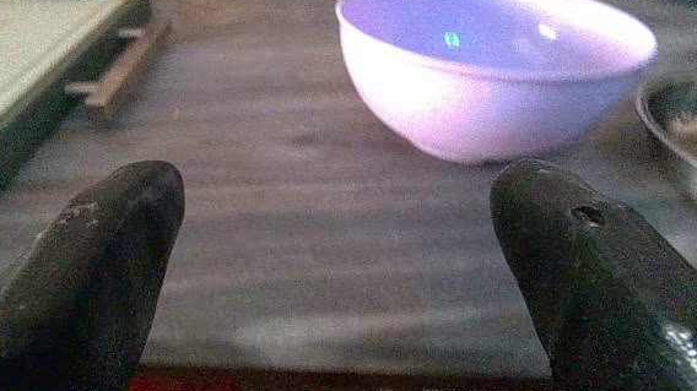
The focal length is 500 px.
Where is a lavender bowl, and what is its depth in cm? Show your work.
Pixel: (489, 98)
Endpoints: (349, 69), (643, 69)
Apparent span = 643 - 349 = 294 px
True span: about 11.2 cm
Distance = focal length * true span / apparent span = 500 * 11.2 / 294 = 19.0 cm
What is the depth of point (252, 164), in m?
0.235
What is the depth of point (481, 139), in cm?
20.1
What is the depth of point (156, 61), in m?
0.330
